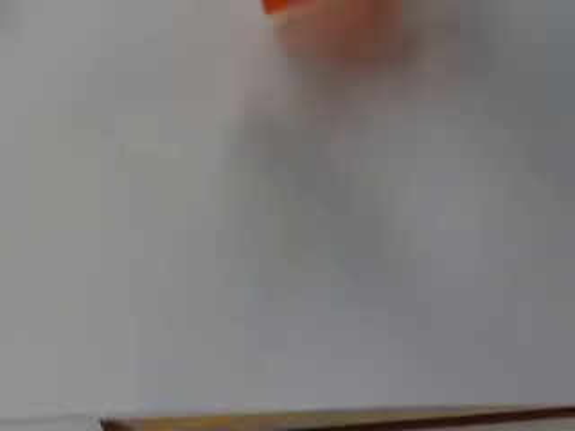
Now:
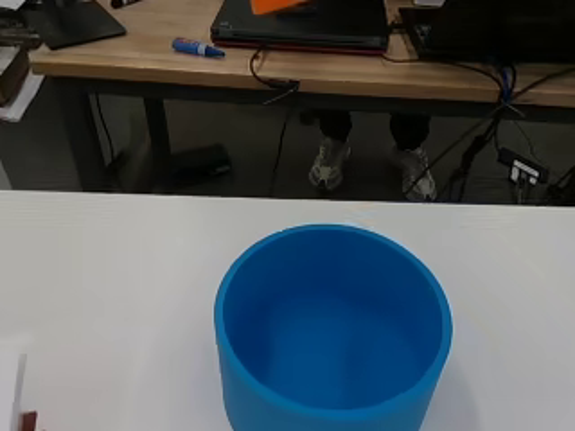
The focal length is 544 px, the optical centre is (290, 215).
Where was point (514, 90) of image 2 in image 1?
out of view
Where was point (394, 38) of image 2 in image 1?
out of view
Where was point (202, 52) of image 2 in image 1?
out of view
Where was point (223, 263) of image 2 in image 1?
out of view
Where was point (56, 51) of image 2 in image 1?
out of view
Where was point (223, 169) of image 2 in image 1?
out of view
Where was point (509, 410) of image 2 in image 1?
out of view
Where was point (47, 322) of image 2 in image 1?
out of view
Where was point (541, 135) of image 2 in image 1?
out of view
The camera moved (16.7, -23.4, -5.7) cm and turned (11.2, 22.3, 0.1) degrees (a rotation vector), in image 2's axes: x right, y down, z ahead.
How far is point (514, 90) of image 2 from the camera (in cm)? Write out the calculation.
Same point in image 1: out of view, so can't triangulate
Depth by eye ≈ 108.0 cm
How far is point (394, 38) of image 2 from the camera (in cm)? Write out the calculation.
Same point in image 1: out of view, so can't triangulate
Depth by eye ≈ 120.1 cm
